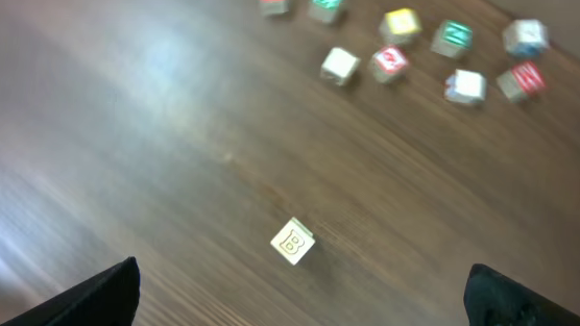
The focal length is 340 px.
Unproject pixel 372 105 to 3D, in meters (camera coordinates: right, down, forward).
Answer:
(0.105, -0.072, 0.422)

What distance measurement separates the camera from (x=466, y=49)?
1.422 ft

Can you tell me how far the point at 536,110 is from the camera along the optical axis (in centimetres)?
42.3

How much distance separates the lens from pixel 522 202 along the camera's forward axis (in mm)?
406

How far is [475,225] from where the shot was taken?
402mm

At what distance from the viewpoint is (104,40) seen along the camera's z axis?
0.433 metres

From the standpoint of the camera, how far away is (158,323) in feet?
1.268

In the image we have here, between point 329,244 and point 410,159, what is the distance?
0.144 metres

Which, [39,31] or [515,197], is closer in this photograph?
[515,197]

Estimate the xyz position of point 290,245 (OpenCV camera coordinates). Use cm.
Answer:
(0.1, 9.3, 38.4)

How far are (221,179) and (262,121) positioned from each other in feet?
0.283

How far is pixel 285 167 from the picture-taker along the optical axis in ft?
1.349

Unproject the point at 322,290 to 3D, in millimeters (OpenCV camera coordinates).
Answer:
(38, 147, 392)

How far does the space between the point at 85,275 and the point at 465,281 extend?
17.39 inches

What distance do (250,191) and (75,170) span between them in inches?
8.29

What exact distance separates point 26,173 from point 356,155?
0.394 m

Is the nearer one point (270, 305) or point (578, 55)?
point (270, 305)

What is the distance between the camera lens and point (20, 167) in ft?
1.347

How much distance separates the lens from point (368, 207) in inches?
15.93

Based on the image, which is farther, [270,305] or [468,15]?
[468,15]

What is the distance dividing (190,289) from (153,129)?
19.4cm
